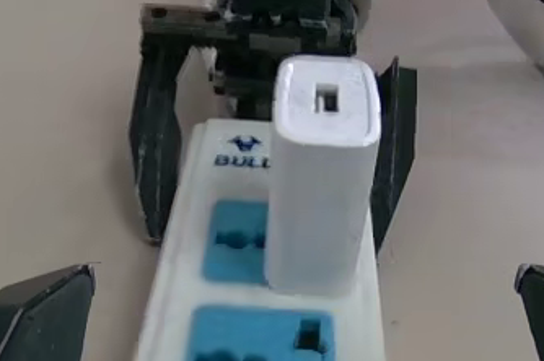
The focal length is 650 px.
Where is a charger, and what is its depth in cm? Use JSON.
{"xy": [318, 182], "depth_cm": 13.4}
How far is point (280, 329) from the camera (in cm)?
14.6
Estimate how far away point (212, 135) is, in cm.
20.8
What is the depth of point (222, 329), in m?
0.147
